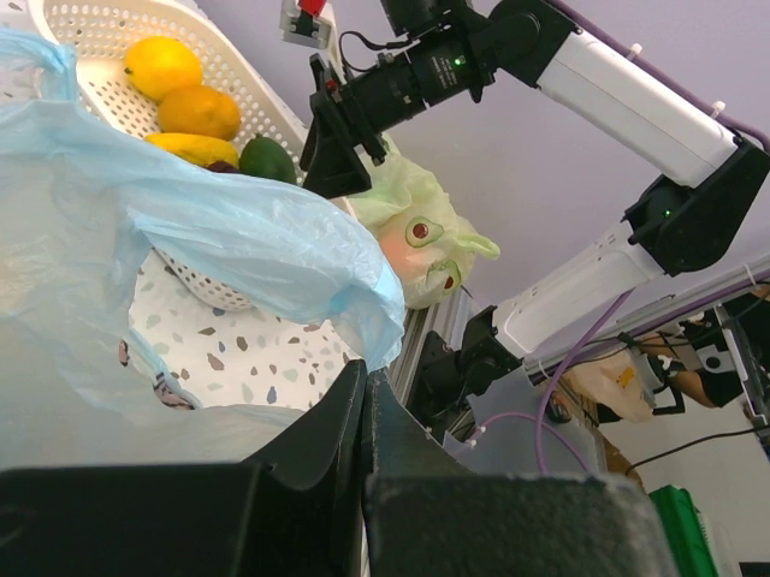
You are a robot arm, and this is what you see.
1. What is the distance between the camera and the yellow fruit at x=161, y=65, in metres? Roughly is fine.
Approximately 0.51 m
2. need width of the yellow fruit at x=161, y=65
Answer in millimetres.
Approximately 76 mm
